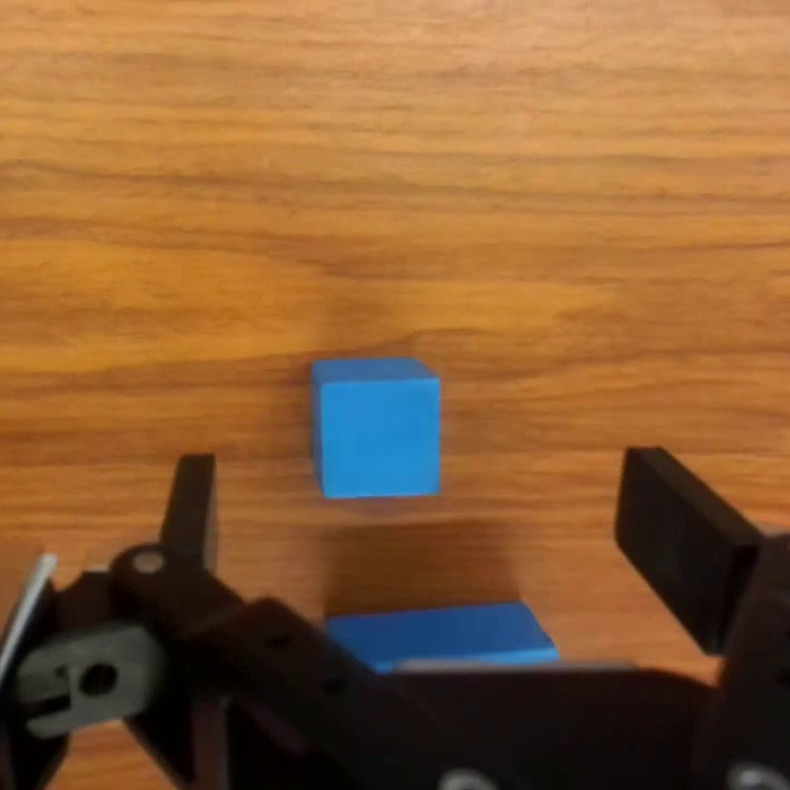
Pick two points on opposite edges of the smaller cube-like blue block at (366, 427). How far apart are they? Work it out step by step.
True span ~ 3.1 cm
Edge pixels: (314, 429), (439, 426)
Apparent span = sqrt((439 - 314)**2 + (429 - 426)**2) = 125 px
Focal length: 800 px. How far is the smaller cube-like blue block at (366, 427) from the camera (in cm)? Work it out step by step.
Distance from the camera = focal length * true span / apparent span = 800 * 3.1 / 125 = 19.8 cm
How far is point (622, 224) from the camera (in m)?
0.216
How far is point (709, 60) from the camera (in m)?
0.205
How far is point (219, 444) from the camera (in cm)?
23.0
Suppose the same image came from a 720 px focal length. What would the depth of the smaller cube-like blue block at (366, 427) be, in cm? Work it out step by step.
Distance from the camera = focal length * true span / apparent span = 720 * 3.1 / 125 = 17.9 cm
